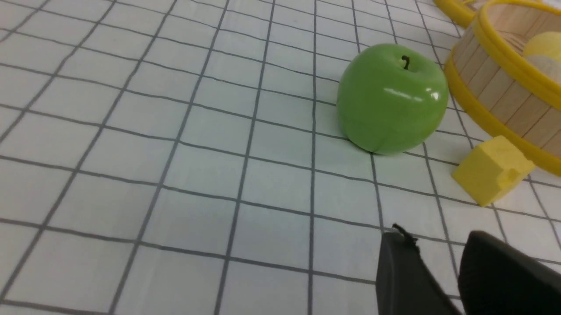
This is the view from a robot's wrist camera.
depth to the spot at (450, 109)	383 mm.
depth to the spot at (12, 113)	247 mm.
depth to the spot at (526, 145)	351 mm.
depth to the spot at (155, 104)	285 mm.
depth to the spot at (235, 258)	216 mm.
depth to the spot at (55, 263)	191 mm.
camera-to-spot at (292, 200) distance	255 mm.
